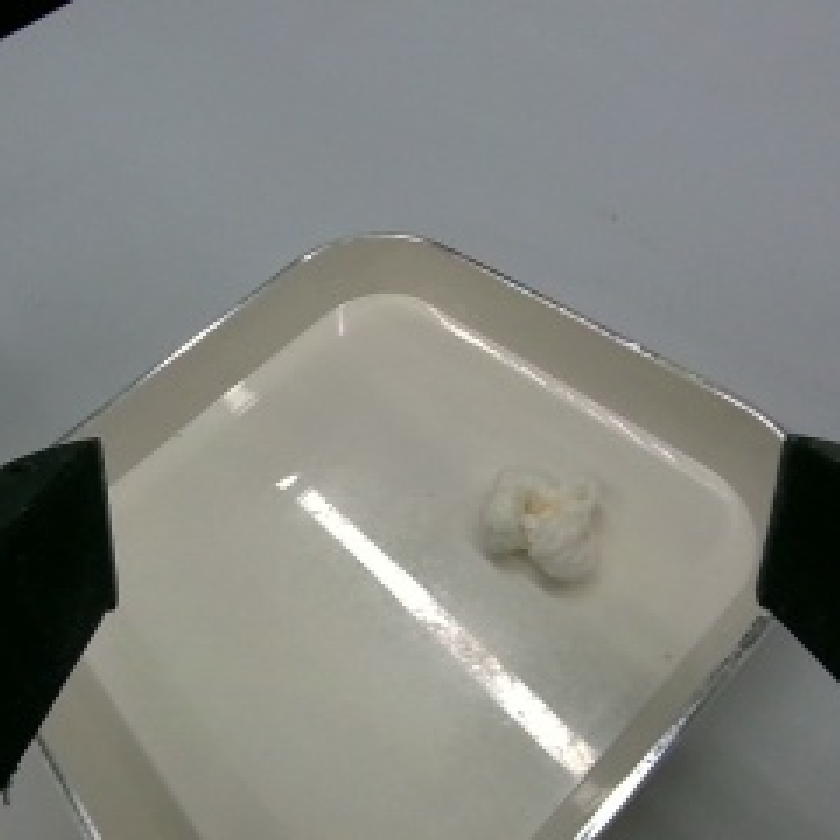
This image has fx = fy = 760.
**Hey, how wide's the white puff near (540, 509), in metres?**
~0.022 m.

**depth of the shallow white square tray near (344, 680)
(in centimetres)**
~15.9 cm.

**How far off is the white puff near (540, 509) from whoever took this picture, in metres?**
~0.162 m.

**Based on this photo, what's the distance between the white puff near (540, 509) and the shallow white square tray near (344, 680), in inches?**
~2.2 in.

